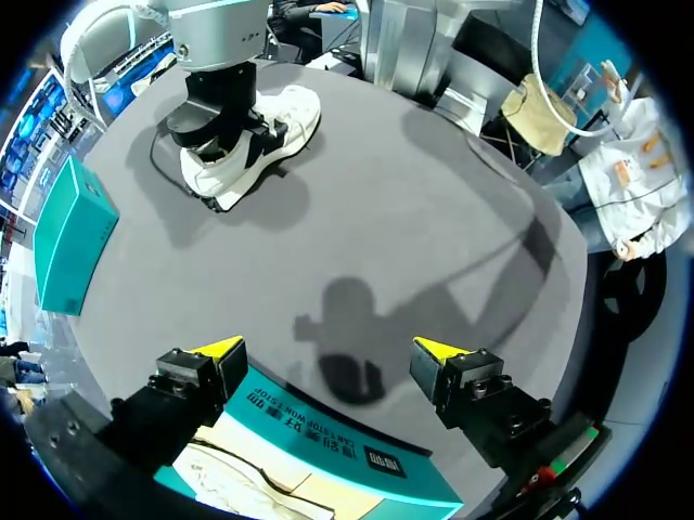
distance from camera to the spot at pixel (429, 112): 41.5cm
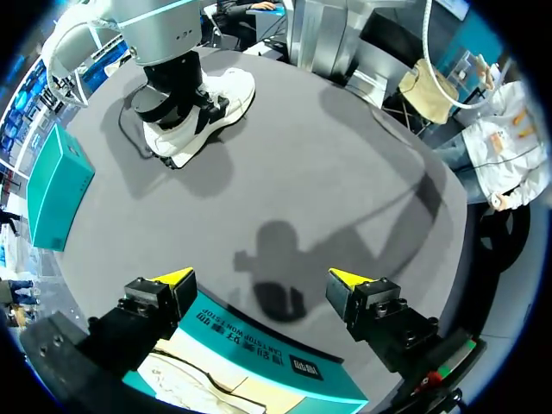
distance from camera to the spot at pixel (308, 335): 26.7cm
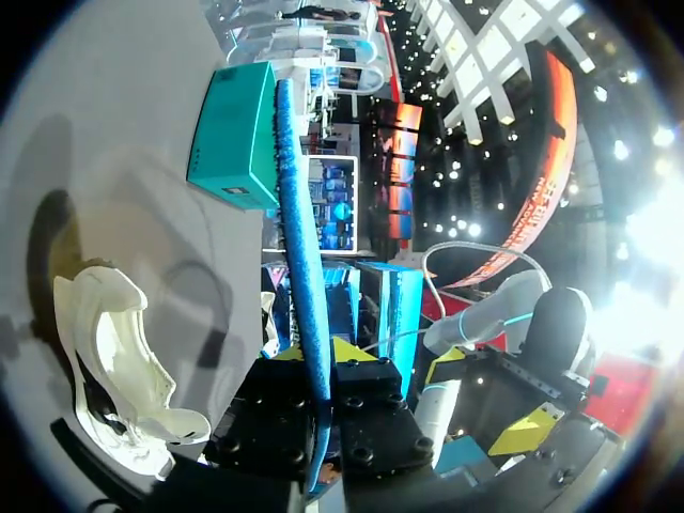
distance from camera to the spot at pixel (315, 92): 457.8cm
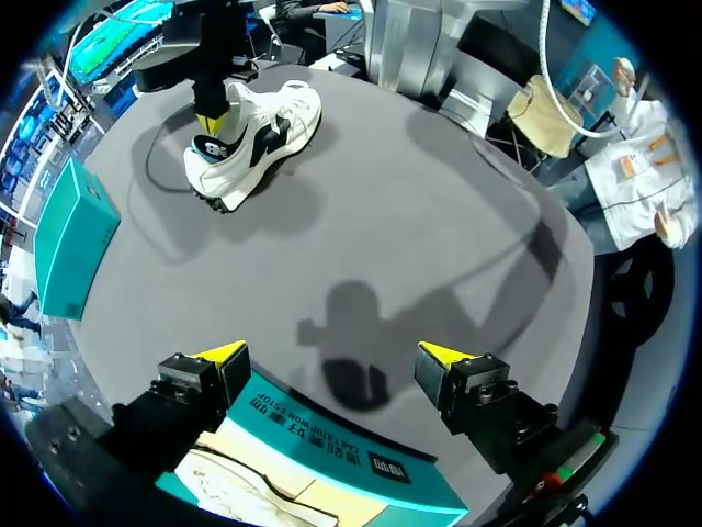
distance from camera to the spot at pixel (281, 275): 32.1cm
